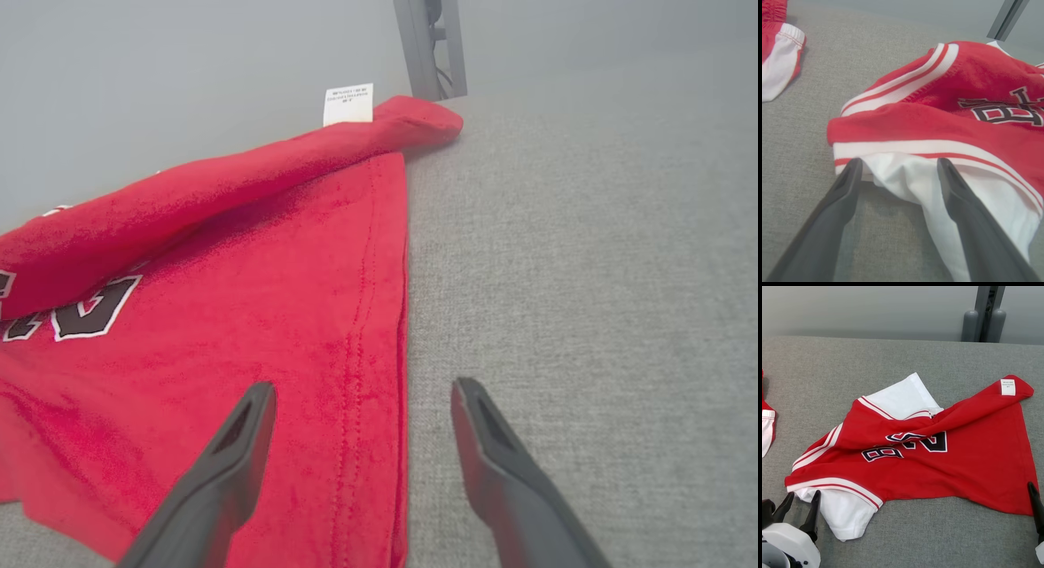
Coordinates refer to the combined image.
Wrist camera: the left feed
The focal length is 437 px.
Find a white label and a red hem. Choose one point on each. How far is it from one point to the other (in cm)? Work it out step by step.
White label: at (349, 105), depth: about 21.9 cm
Red hem: at (365, 416), depth: about 12.5 cm
Gap across the image: about 13.5 cm
Depth gap = 21.9 - 12.5 = 9.4 cm
Straight-line distance = sqrt(gap across the image^2 + depth gap^2) = sqrt(13.5^2 + 9.4^2) = 16.5 cm
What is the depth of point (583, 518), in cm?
9.4
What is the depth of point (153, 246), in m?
0.213
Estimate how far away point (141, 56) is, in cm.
57.3
